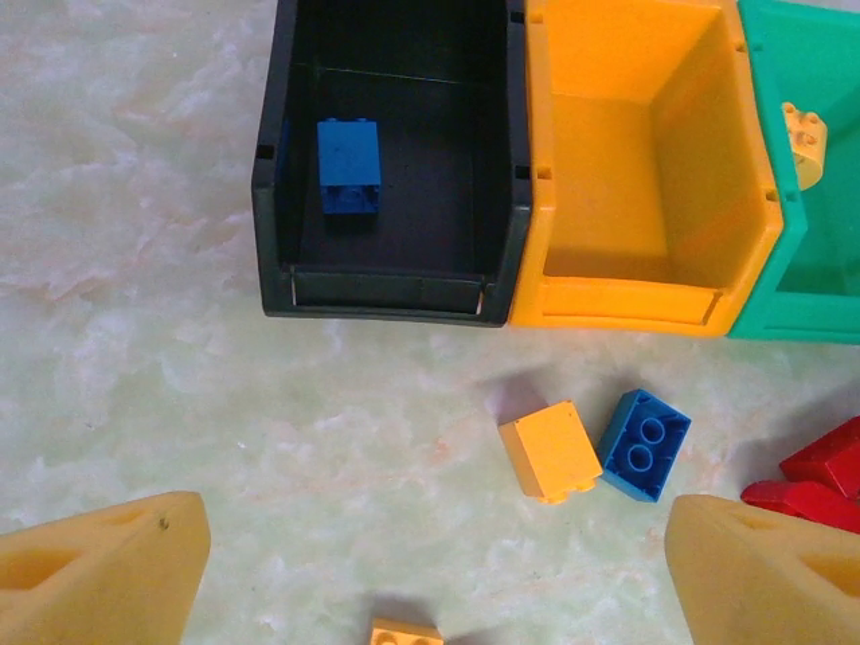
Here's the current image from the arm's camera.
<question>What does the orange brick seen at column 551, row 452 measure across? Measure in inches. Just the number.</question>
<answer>1.6</answer>
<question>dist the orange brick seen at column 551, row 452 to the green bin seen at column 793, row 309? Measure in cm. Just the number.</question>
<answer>15.2</answer>
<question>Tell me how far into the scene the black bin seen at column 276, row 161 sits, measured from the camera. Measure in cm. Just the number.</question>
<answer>22.2</answer>
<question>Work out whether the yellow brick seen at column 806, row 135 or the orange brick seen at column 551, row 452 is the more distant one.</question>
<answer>yellow brick</answer>
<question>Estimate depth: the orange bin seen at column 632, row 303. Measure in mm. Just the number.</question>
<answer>267</answer>
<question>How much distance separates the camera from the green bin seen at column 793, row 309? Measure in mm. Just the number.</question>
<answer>275</answer>
